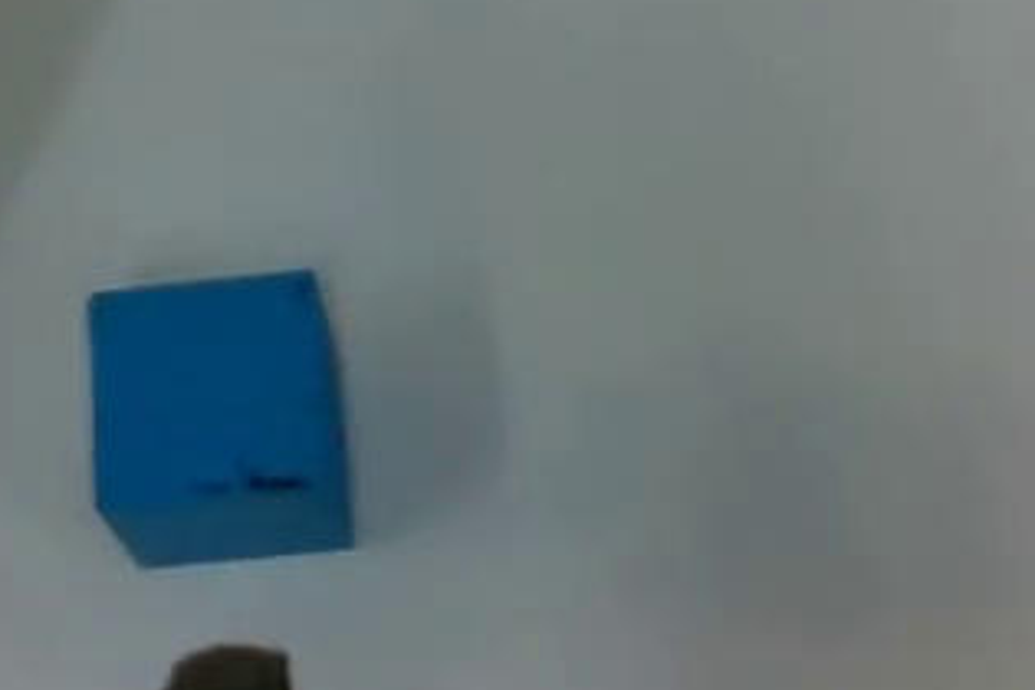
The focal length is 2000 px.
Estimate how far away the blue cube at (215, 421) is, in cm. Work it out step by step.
Physical size: about 6.0 cm
Edge pixels: (202, 284), (229, 555)
Size in the image = sqrt((229 - 202)^2 + (555 - 284)^2) = 272 px
Depth = focal length * physical size / size in the image = 2000 * 6.0 / 272 = 44.1 cm
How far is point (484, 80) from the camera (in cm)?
49.9
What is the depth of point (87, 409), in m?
0.469
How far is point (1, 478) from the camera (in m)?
0.464
